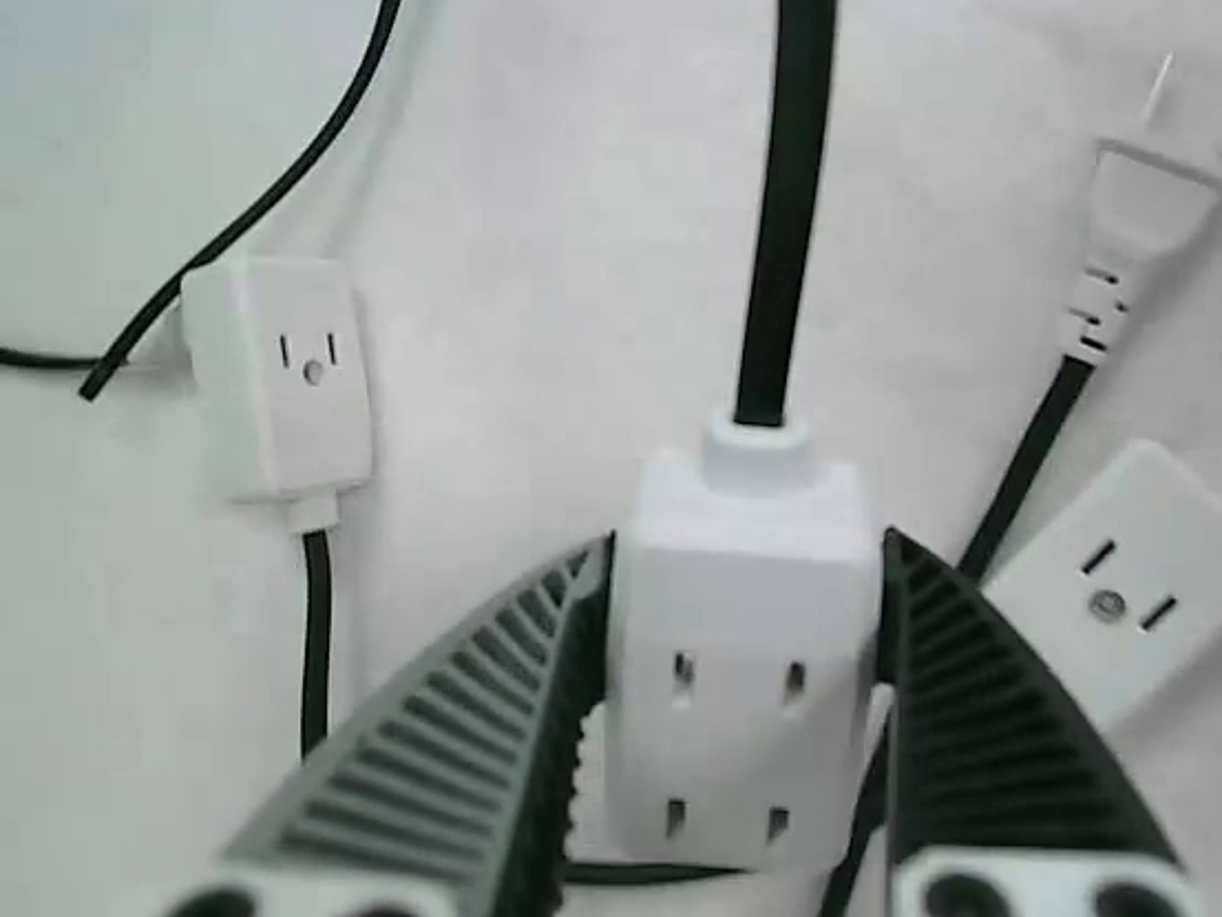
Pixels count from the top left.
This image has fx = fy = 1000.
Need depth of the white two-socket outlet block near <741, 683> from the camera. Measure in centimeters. 11.0 cm.
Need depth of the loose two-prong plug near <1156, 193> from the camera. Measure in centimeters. 15.8 cm.
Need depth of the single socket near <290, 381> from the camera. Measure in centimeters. 18.5 cm.
